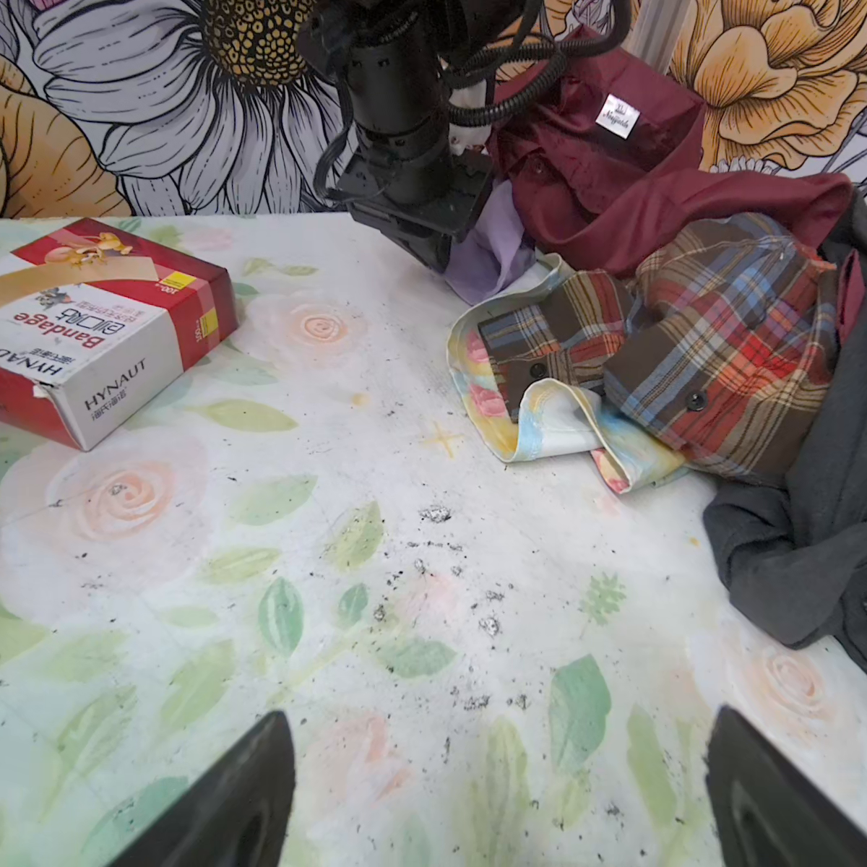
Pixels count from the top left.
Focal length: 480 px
Determine whether the cloth located at (709, 341) must be displaced right or left in the image frame to align with the gripper. Answer: Left.
As seen in this image, should the gripper go up or down to move away from the cloth located at (709, 341)? Answer: Down.
